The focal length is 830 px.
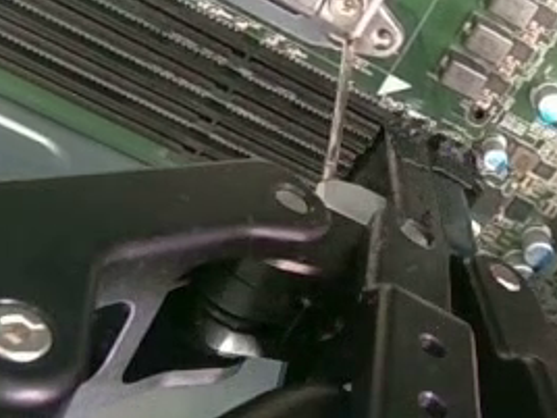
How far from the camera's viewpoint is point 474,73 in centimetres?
19.7

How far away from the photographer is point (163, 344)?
10.7 cm

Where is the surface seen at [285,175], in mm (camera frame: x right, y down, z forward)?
(1, -5, 115)

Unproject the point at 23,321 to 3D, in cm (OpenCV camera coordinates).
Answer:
(-2.2, 1.0, 7.3)

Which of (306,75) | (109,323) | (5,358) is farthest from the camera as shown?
(306,75)

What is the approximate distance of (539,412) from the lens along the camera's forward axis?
9.1cm

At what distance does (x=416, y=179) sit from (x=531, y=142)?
86mm

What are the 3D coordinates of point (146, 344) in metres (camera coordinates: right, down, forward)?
(-0.016, 0.017, 0.106)

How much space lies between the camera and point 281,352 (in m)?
0.112

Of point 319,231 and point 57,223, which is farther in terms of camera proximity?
point 319,231

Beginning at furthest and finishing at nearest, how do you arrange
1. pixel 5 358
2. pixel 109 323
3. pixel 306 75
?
pixel 306 75
pixel 109 323
pixel 5 358

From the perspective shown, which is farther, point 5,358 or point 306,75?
point 306,75

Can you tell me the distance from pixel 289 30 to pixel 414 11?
31 millimetres

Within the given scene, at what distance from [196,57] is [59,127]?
1.69 inches

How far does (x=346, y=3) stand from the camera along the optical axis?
0.194m

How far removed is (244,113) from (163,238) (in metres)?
0.127

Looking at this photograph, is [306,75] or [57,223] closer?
[57,223]

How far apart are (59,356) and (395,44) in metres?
0.148

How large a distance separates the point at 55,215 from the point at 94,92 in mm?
135

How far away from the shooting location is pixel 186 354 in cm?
10.7

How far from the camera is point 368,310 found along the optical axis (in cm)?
9.6

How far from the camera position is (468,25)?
19.7 cm

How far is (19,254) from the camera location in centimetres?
8.0
